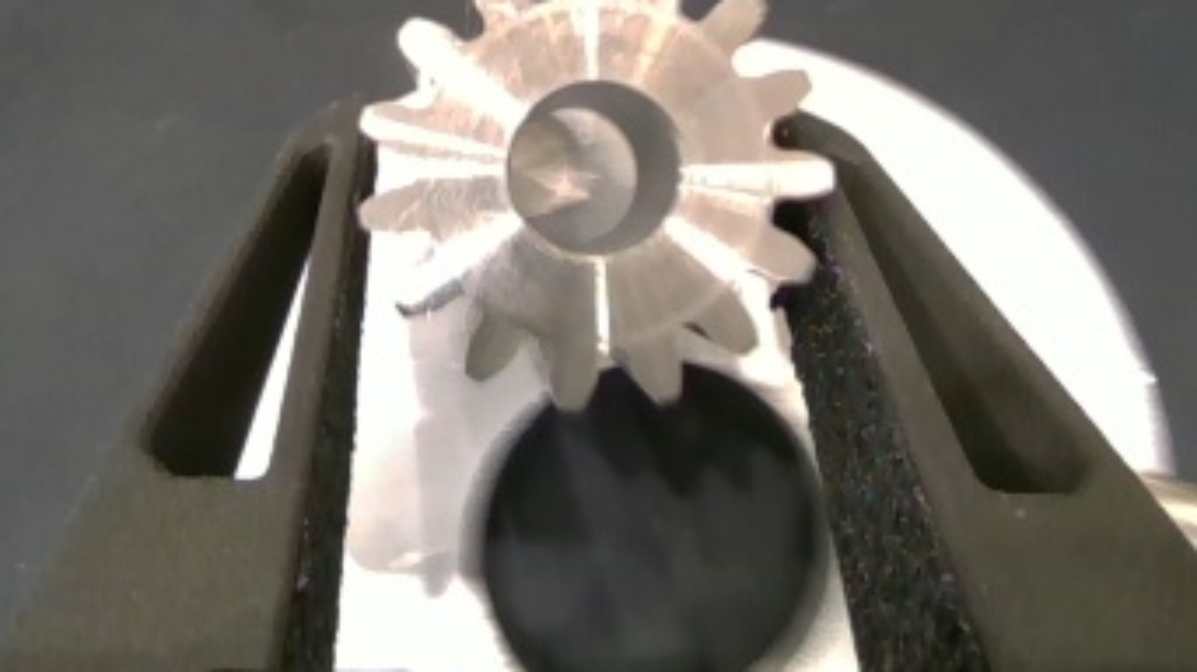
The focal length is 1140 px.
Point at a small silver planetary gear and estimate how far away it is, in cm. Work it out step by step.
Location: (579, 260)
Endpoints: (415, 276), (750, 78)
Size in pixels = √((750 - 415)² + (276 - 78)²) = 389 px
Real size ≈ 3.4 cm
Depth = focal length × real size / size in pixels = 1140 × 3.4 / 389 = 10.0 cm
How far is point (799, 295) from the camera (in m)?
0.11
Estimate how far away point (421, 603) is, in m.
0.15
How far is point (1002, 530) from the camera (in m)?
0.07
